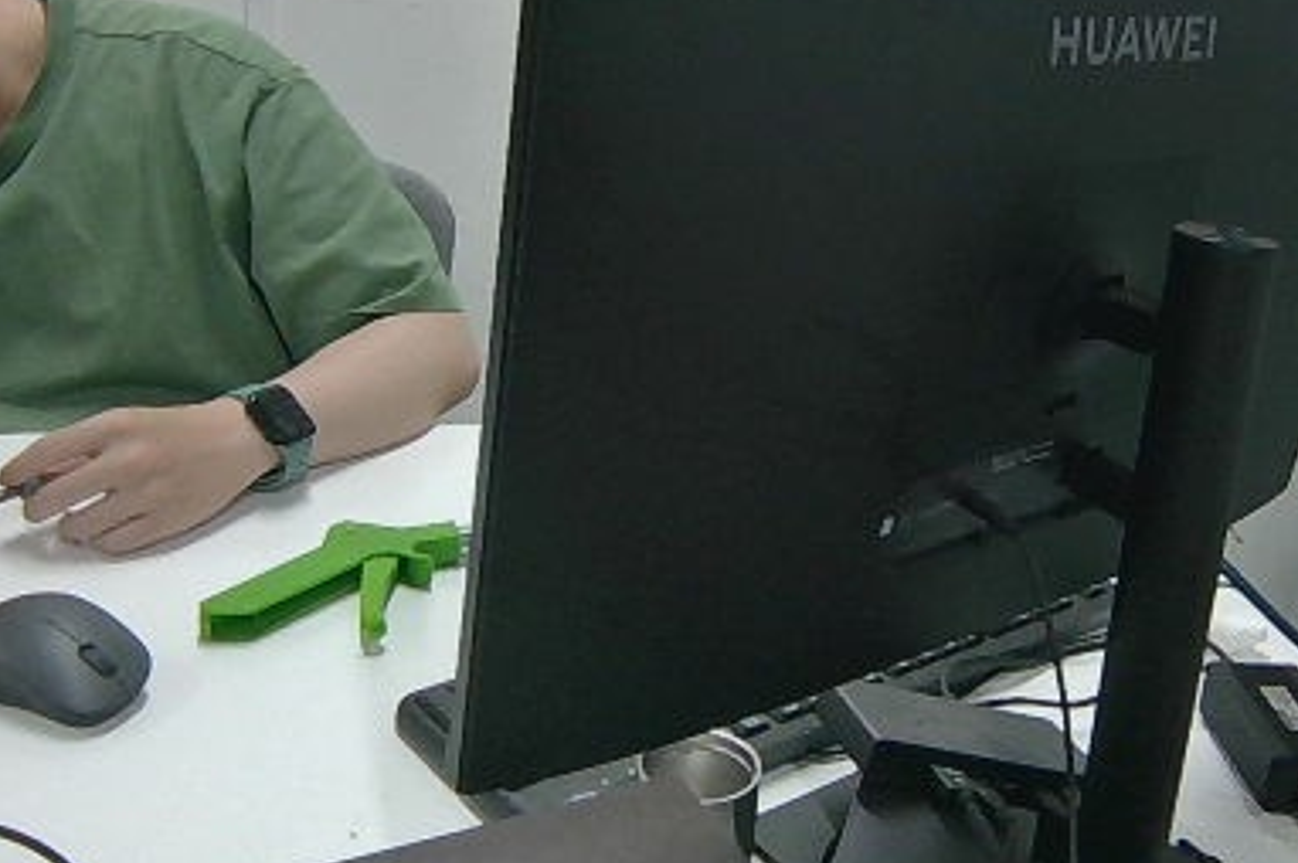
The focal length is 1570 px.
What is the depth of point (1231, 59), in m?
0.664
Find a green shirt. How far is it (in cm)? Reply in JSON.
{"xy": [178, 225], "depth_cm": 116.6}
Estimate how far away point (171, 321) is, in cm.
117.5
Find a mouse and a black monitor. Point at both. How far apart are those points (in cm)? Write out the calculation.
Mouse: pixel (49, 654), depth: about 78.5 cm
Black monitor: pixel (857, 157), depth: about 54.0 cm
Offset in the image plane: about 45.5 cm
Depth offset = 78.5 - 54.0 = 24.5 cm
Straight-line distance = sqrt(offset in the image plane^2 + depth offset^2) = sqrt(45.5^2 + 24.5^2) = 51.7 cm
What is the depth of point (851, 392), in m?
0.581
